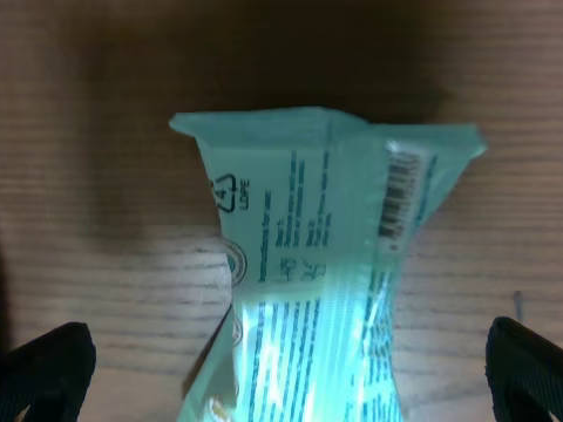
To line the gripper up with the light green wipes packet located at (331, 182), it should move two centimetres right and four centimetres up.
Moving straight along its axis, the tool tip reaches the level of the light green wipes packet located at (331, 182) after two centimetres.
